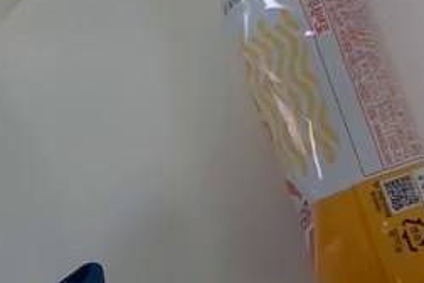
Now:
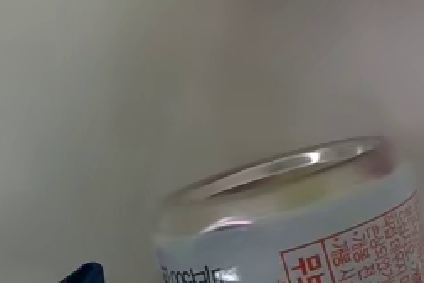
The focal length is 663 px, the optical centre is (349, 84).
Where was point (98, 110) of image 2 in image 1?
out of view
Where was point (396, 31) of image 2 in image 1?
out of view
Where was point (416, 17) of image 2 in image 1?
out of view
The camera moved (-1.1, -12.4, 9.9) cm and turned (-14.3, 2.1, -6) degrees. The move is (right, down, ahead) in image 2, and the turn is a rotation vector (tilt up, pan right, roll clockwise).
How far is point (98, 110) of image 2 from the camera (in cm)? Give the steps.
In image 1: out of view, so can't triangulate
Depth by eye: about 15.3 cm
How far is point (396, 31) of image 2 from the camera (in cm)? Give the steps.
In image 1: out of view, so can't triangulate
Depth by eye: about 16.6 cm
